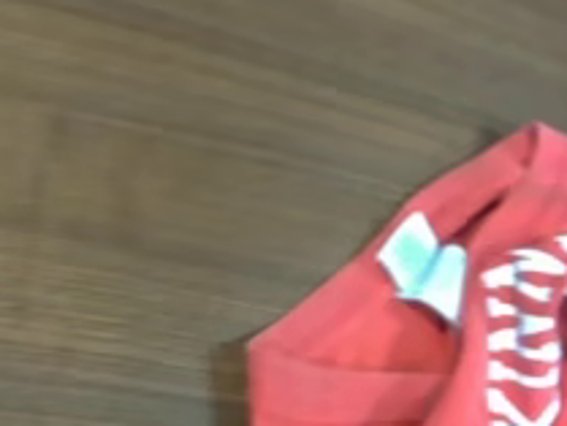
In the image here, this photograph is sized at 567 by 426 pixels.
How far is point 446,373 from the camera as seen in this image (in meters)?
0.399

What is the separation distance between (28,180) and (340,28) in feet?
0.605

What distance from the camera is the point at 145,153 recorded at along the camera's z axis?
1.166 feet

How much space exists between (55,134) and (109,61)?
0.144 feet

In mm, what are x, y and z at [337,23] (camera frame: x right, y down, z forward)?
(25, -92, 438)

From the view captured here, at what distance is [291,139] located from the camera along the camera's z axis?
39.8cm

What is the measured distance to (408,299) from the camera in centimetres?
40.0

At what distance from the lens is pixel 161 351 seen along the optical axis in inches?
12.97

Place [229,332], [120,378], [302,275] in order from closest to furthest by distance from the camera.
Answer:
[120,378] < [229,332] < [302,275]

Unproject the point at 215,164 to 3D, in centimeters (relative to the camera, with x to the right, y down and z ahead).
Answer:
(-3.0, -2.0, 37.2)

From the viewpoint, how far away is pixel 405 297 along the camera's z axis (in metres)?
0.395

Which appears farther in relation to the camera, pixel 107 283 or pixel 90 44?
pixel 90 44

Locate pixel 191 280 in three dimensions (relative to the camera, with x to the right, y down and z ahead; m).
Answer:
(-0.037, 0.027, 0.347)

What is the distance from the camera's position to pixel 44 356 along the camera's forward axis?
304 millimetres

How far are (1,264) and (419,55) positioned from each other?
248 mm

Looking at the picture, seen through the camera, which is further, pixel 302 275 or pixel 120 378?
pixel 302 275

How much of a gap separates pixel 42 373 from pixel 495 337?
0.666ft

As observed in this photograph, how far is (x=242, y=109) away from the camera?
390mm

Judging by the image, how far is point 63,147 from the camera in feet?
1.104

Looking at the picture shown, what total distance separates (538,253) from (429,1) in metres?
0.149

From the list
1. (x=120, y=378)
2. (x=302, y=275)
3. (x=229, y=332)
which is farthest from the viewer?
(x=302, y=275)

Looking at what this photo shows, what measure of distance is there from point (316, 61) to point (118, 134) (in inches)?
4.49
